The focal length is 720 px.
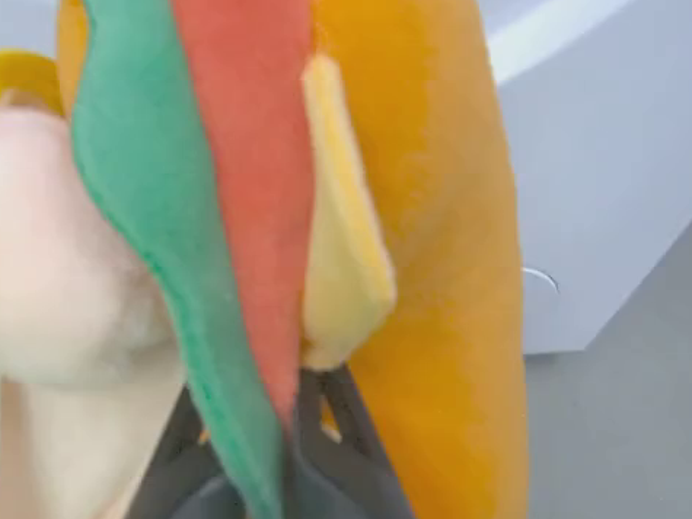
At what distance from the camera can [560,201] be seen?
41.2 cm

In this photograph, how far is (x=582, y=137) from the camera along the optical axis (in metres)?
0.375

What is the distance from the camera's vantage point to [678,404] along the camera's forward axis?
1.895 feet

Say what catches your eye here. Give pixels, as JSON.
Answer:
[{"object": "plush toy", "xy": [382, 180]}]

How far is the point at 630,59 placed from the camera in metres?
0.339

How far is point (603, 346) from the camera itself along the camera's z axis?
60.5cm

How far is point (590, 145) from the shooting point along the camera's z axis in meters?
0.379

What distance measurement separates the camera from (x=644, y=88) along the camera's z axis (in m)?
0.356

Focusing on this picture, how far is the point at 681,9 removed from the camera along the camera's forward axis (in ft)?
1.060
